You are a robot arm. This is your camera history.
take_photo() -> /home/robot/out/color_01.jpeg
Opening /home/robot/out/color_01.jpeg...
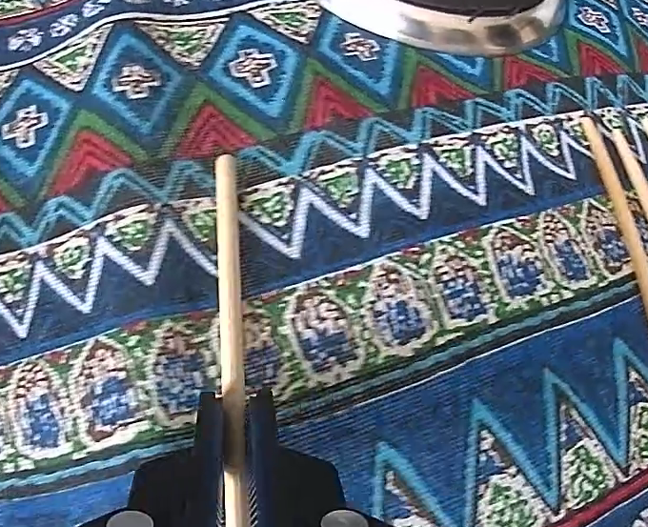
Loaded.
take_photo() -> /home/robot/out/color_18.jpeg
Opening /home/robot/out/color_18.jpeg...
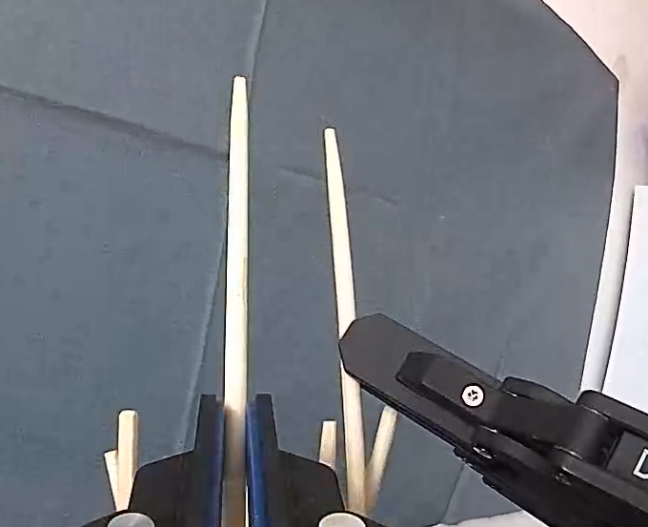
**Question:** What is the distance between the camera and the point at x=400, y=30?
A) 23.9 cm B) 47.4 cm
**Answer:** B)

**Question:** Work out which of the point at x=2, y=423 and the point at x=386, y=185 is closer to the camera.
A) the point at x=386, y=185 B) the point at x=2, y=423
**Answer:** B)

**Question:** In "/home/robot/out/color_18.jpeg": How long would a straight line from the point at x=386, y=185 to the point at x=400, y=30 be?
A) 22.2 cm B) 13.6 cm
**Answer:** B)

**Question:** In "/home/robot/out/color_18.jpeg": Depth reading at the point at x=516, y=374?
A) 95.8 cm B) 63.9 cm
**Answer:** B)

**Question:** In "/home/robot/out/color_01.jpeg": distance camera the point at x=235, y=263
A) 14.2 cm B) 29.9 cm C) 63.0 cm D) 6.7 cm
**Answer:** A)

